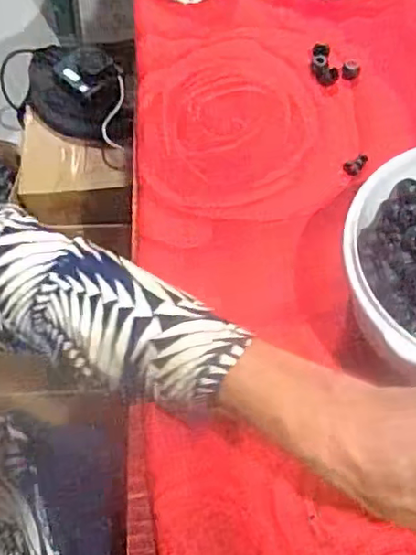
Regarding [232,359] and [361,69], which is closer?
[232,359]

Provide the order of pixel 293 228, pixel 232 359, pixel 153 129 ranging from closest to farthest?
pixel 232 359 → pixel 293 228 → pixel 153 129

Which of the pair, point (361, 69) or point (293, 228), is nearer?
point (293, 228)

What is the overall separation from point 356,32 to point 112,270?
1.096ft

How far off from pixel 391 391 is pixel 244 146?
254 millimetres

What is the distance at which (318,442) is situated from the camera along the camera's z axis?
0.897 feet

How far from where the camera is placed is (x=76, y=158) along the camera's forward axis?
2.805 feet

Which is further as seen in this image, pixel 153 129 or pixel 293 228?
pixel 153 129

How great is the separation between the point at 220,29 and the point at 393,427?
0.409 m

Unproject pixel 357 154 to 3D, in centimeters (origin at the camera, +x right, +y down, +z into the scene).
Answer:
(11.8, -9.6, 45.6)

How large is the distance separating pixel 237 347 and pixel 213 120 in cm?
24.8

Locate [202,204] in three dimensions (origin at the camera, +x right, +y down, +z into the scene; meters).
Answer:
(-0.002, -0.055, 0.455)

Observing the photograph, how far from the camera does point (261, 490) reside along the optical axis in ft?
1.151

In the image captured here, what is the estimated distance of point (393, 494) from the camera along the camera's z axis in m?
0.262

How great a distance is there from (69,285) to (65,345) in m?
0.032

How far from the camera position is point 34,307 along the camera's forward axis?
32.3 cm

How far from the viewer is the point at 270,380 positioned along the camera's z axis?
29.3cm

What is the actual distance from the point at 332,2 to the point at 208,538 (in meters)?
0.459

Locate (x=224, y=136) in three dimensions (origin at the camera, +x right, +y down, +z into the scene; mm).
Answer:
(16, -112, 482)

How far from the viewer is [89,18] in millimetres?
1341

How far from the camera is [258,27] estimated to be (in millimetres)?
536

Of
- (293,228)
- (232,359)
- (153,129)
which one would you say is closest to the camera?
(232,359)

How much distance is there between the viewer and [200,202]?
0.455 metres
